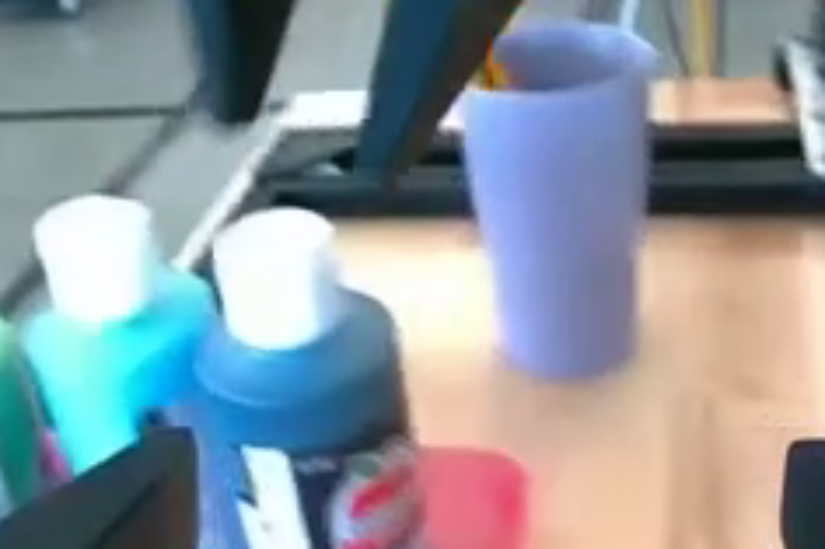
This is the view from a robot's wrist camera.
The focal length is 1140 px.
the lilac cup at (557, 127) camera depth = 411 mm
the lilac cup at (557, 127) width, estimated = 67 mm
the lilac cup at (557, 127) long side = 145 mm
